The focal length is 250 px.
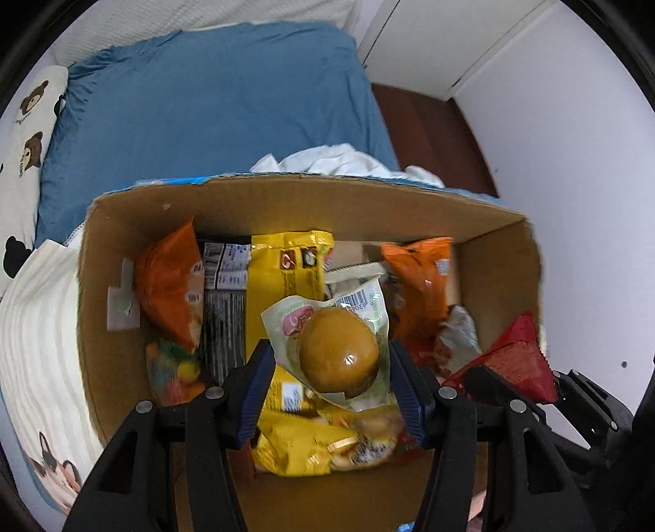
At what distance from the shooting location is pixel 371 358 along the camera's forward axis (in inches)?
4.21

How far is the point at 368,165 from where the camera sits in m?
0.325

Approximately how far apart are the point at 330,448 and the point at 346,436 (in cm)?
1.6

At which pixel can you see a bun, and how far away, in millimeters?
[339,355], 102 millimeters

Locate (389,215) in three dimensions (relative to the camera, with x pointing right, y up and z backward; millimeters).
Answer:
(44, 46, -174)

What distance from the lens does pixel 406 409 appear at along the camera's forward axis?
8.3 cm

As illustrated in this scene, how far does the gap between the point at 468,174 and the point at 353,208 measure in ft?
5.586

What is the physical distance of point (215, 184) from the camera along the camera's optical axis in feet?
0.383

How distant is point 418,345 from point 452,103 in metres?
2.157

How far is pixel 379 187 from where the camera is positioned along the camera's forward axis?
0.442ft

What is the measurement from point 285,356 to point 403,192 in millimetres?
113

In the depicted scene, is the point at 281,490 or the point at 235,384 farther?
the point at 281,490

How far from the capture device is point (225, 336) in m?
0.172

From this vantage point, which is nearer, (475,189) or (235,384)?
(235,384)

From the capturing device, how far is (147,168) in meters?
0.506

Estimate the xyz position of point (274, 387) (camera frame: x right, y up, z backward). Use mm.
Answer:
(-41, -82, -175)

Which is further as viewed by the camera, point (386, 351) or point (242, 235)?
point (242, 235)

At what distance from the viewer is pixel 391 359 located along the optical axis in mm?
105

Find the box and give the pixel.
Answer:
(98, 326)

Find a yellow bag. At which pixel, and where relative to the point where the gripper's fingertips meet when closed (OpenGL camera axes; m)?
(286,270), offset (-0.032, 0.042, -0.059)
